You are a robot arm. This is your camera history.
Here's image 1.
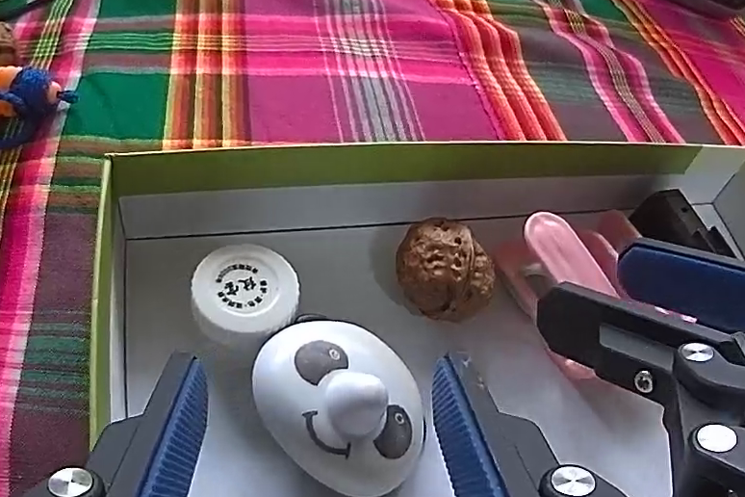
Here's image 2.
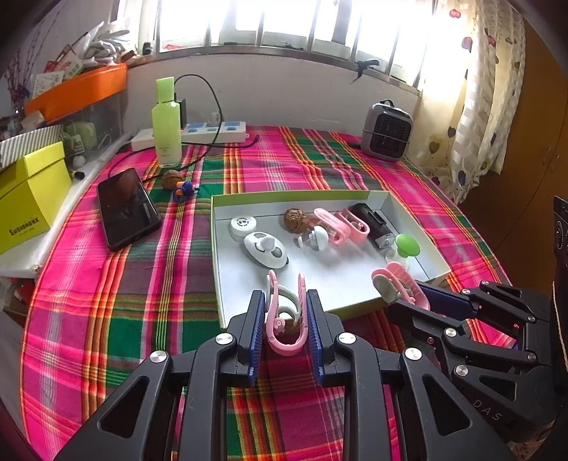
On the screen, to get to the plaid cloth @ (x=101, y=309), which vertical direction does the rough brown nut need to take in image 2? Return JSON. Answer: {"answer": "down"}
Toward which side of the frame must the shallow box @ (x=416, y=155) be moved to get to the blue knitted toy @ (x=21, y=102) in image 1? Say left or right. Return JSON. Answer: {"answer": "left"}
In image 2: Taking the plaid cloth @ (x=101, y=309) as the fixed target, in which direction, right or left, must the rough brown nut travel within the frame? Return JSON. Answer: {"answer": "left"}
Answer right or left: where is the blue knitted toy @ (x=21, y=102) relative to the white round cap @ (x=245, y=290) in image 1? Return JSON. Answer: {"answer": "left"}
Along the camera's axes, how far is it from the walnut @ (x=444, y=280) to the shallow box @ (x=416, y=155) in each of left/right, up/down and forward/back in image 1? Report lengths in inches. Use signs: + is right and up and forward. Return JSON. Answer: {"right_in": -0.2, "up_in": 1.3, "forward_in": 0.5}
